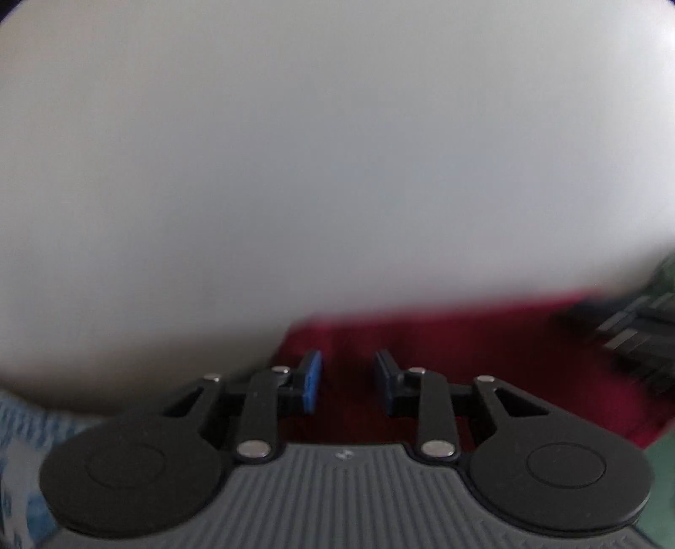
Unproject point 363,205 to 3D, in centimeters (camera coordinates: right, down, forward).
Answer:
(1.1, -4.6, 19.2)

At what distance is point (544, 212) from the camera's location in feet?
0.698

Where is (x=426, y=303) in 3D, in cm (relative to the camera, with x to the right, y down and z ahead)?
(6.2, 1.6, 23.9)

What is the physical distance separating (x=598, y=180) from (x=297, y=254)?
262 millimetres

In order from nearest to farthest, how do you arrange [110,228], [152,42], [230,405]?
1. [230,405]
2. [152,42]
3. [110,228]

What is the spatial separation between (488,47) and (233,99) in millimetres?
158

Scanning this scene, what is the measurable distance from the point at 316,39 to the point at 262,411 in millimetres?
174

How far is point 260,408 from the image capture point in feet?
0.254

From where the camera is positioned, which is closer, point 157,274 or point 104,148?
point 104,148

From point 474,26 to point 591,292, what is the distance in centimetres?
28.7

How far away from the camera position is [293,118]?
0.518 ft

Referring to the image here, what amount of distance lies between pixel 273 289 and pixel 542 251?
21.8 cm

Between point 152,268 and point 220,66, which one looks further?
point 152,268

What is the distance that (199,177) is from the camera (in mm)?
166

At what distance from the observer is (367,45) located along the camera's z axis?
14.0 cm

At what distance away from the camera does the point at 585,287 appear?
26.7 centimetres

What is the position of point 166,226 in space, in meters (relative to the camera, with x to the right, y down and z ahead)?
(-0.113, -0.035, 0.177)

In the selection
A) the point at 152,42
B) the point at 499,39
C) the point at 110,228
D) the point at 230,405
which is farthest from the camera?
the point at 110,228

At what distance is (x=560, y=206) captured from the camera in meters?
0.212

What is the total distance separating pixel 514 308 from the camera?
234 millimetres

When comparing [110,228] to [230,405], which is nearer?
[230,405]

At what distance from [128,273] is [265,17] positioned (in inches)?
7.35

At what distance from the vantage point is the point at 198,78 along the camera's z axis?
0.442ft
